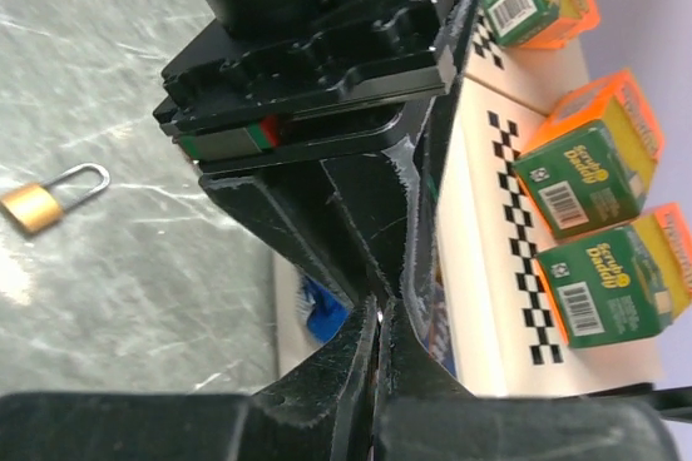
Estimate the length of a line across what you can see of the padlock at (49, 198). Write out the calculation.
Actual size: about 7.6 cm
Edge pixels: (12, 217), (106, 170)
Size in the image = sqrt((106 - 12)^2 + (217 - 170)^2) = 105 px
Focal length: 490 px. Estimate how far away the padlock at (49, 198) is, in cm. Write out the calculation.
Distance from the camera = focal length * actual size / size in the image = 490 * 7.6 / 105 = 35.5 cm
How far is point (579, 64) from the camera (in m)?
0.512
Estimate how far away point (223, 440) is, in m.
0.033
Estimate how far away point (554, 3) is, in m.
0.381
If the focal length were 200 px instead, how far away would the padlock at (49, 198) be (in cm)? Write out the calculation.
Distance from the camera = focal length * actual size / size in the image = 200 * 7.6 / 105 = 14.5 cm
